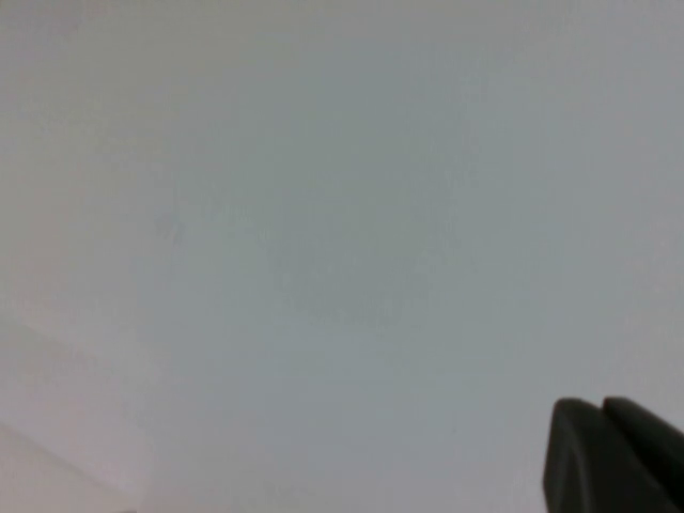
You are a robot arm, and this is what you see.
Prompt: Point (333, 102) and point (447, 111): distance, in centimetres? A rough figure will do.
Response: About 12 cm.

Prompt: Point (333, 102) or point (55, 92), which one's closer?
Response: Point (333, 102).

Prompt: Could you estimate how far point (678, 34) is from the camera, in centimetres? A rough figure will do.
Response: About 54 cm.

Prompt: Looking at this photo, what's the depth of point (504, 263), in centimetres? A rough figure will do.
Response: About 68 cm.

